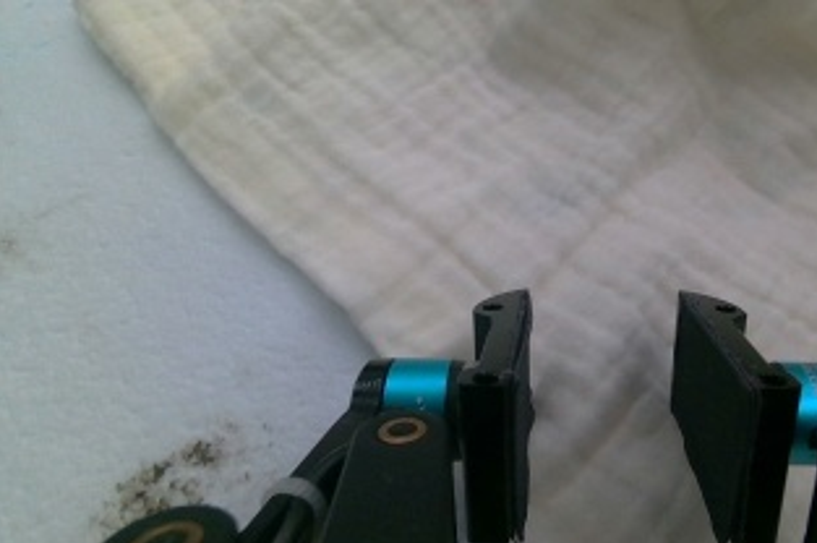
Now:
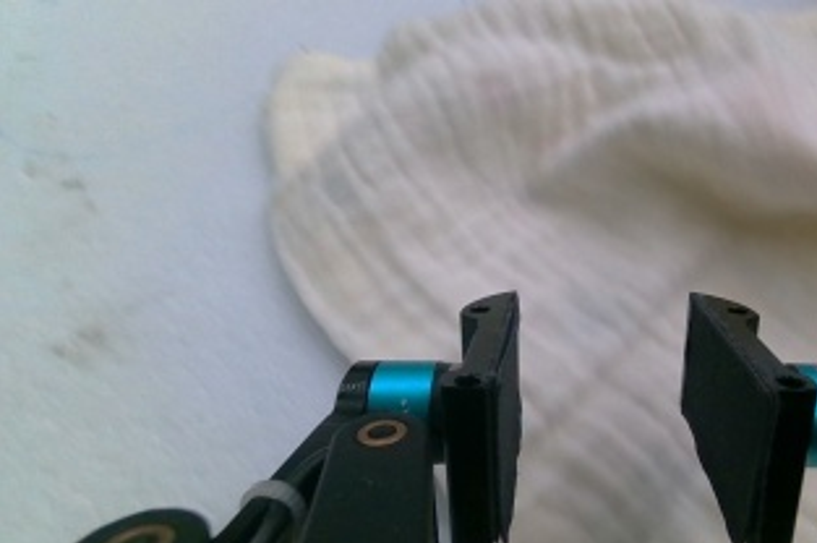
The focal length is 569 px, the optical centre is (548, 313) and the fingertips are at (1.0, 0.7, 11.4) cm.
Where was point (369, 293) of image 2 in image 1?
[305, 188]
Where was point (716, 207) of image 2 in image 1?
[694, 58]
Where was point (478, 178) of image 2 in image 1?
[418, 53]
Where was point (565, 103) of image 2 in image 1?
out of view
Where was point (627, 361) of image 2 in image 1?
[591, 237]
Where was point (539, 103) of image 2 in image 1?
out of view
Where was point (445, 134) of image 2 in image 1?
[363, 20]
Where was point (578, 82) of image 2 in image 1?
out of view
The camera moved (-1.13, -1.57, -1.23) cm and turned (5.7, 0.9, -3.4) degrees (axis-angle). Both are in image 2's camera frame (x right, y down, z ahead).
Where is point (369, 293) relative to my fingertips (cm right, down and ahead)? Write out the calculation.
Same point in image 1: (305, 188)
Lens distortion: small
With the camera's turn undone = (305, 188) rotated by (-5.7, -0.9, 3.4) degrees = (305, 231)
Parallax in x = 305 - 369 = -64 px
Pixels from centre = 305 - 548 = -243 px
Depth = (focal length · move right - pixels from centre · move ahead) / parallax = (569 · (-1.13) - (-243) · (-1.23)) / (-64) = (-642.97 - 298.89) / (-64) = -941.86 / (-64) = 14.7 cm
Right of the camera = (x - centre x) · depth / focal length = (369 - 548) · 14.7 / 569 = -4.6 cm
Down from the camera = (y - centre y) · depth / focal length = (293 - 313) · 14.7 / 569 = -0.5 cm
From the fingertips = (right, down, depth) - fingertips = (-4.6, -0.5, 14.7) - (1.0, 0.7, 11.4) = (-5.6, -1.2, 3.3) cm
Is that point where the fingertips would close? no
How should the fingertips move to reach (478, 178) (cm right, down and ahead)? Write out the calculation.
Same point in image 1: (418, 53)
Lens distortion: small
With the camera's turn undone = (418, 53) rotated by (-5.7, -0.9, 3.4) degrees = (427, 111)
Parallax in y = 111 - 178 = -67 px
Pixels from centre = 111 - 313 = -202 px
Depth = (focal length · move down - pixels from centre · move ahead) / parallax = (569 · (-1.57) - (-202) · (-1.23)) / (-67) = (-893.33 - 248.46) / (-67) = -1141.79 / (-67) = 17.0 cm
Right of the camera = (x - centre x) · depth / focal length = (478 - 548) · 17.0 / 569 = -2.1 cm
Down from the camera = (y - centre y) · depth / focal length = (178 - 313) · 17.0 / 569 = -4.0 cm
From the fingertips = (right, down, depth) - fingertips = (-2.1, -4.0, 17.0) - (1.0, 0.7, 11.4) = (-3.1, -4.7, 5.6) cm
Is that point where the fingertips would close? no
